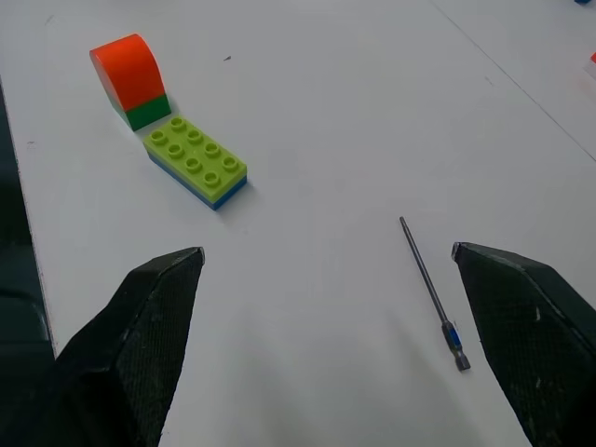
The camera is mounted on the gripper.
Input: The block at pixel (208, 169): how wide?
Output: 3.4 cm
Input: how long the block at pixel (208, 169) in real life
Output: 6.3 cm
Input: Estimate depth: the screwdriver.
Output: 20.6 cm
